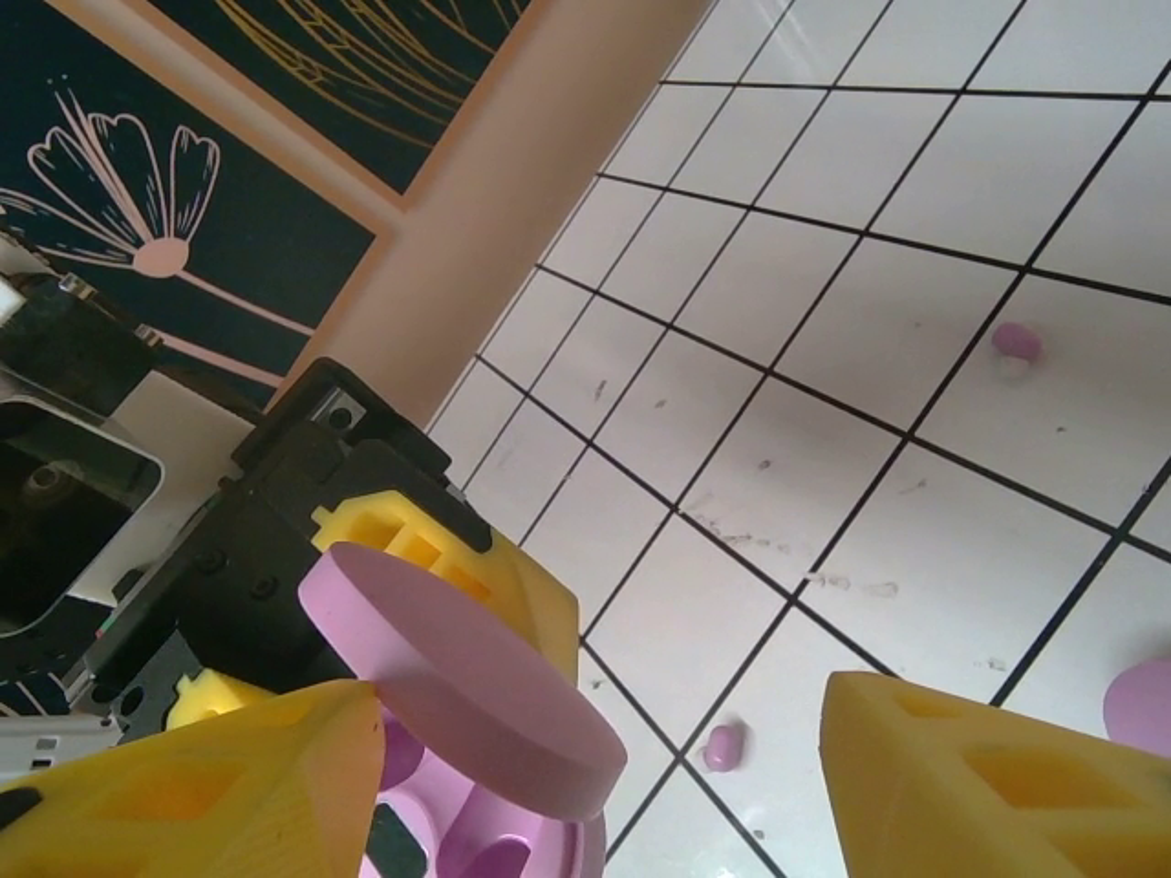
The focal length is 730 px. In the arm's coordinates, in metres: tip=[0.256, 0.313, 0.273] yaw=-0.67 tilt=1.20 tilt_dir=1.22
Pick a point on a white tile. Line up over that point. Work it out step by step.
White tile: at (1080, 430)
Where the gripper would land: (1066, 866)
Gap right in the picture ≈ 0.063 m
Gap up in the picture ≈ 0.159 m
Picture right, in the arm's axes = (cos(yaw), sin(yaw)) = (cos(-0.67), sin(-0.67)) = (0.784, -0.621)
Picture up, in the arm's axes = (-sin(yaw), cos(yaw)) = (0.621, 0.784)
Move = gap right × picture right + gap up × picture up = 0.063 × (0.784, -0.621) + 0.159 × (0.621, 0.784) = (0.148, 0.086) m
Goal = tip + move = (0.256, 0.313) + (0.148, 0.086) = (0.404, 0.399) m
Length of the move = √(0.148² + 0.086²) = 0.171 m
Lined up before the move (within 0.02 m)? 0.171 ≥ 0.02, so no
